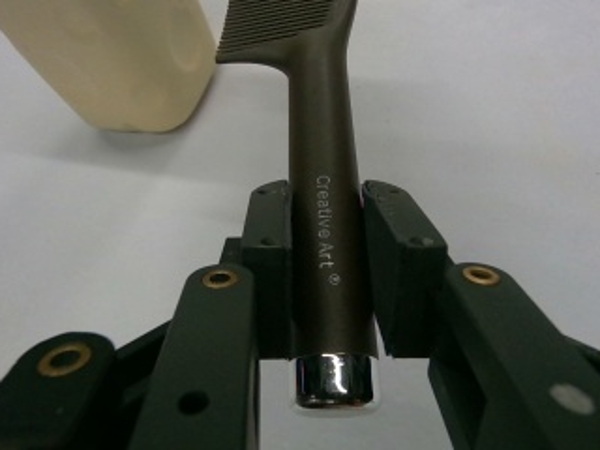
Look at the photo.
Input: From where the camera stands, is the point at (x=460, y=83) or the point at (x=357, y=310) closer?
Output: The point at (x=357, y=310).
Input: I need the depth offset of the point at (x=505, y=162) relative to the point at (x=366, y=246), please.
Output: About 0.107 m.
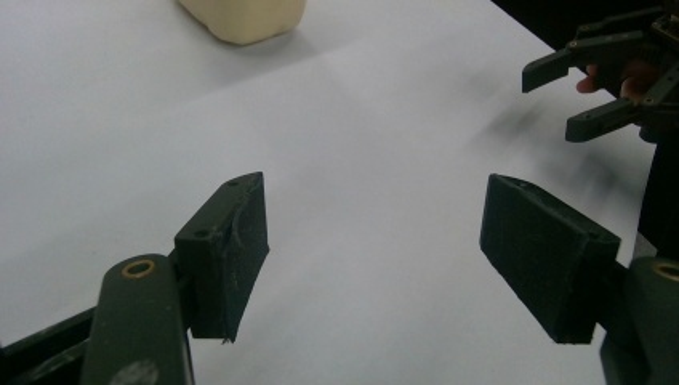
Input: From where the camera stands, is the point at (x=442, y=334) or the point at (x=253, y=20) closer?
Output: The point at (x=442, y=334).
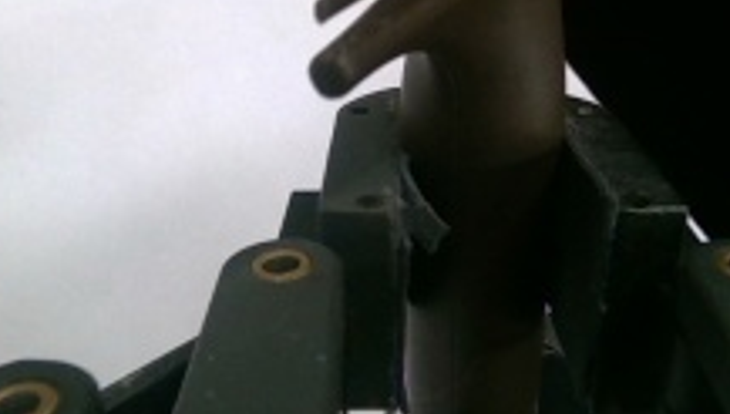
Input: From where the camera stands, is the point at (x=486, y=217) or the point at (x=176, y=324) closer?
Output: The point at (x=486, y=217).
